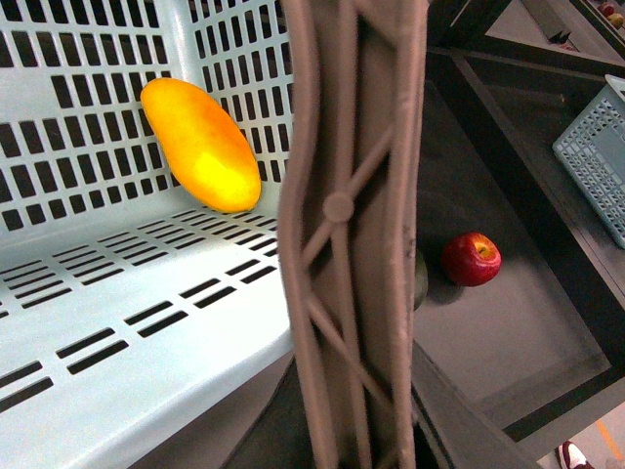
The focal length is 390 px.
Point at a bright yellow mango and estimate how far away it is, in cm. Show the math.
Position in the image: (211, 160)
Edges: (168, 160), (238, 127)
Size in the image = sqrt((238 - 168)**2 + (160 - 127)**2) = 77 px
Physical size ~ 5.9 cm
Distance from the camera = focal length * physical size / size in the image = 390 * 5.9 / 77 = 29.9 cm
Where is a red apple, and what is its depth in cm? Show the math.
Position in the image: (472, 258)
Edges: (445, 272), (495, 247)
Size in the image = sqrt((495 - 445)**2 + (272 - 247)**2) = 56 px
Physical size ~ 8.0 cm
Distance from the camera = focal length * physical size / size in the image = 390 * 8.0 / 56 = 55.7 cm
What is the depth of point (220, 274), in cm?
22.5
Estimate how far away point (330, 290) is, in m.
0.067
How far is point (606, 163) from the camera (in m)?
0.873
